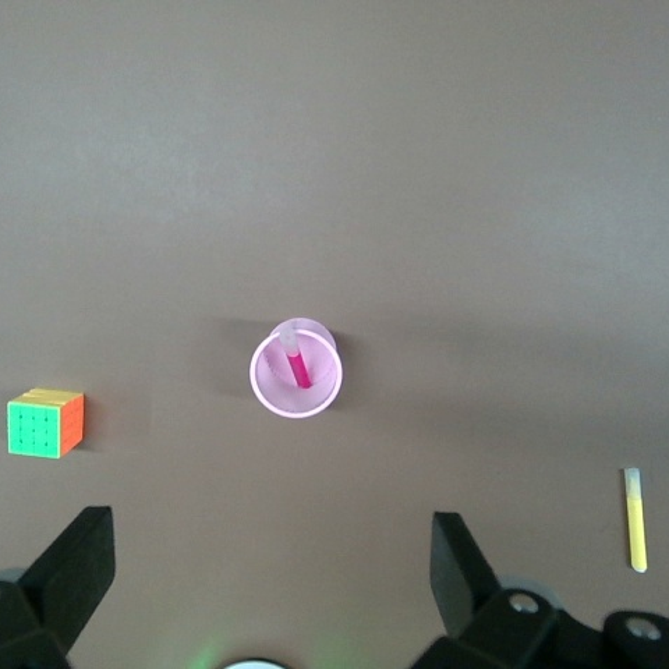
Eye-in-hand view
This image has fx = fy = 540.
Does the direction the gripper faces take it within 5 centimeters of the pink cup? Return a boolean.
true

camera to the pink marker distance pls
52.2 centimeters

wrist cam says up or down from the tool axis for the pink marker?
up

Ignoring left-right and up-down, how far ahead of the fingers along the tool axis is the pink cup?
42.7 centimeters

